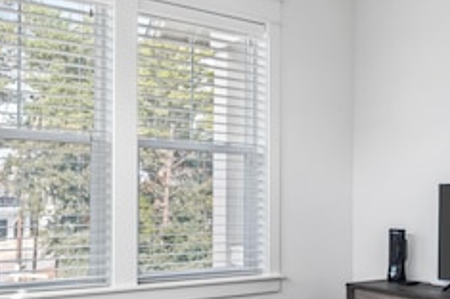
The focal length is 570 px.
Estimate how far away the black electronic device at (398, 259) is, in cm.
340.0
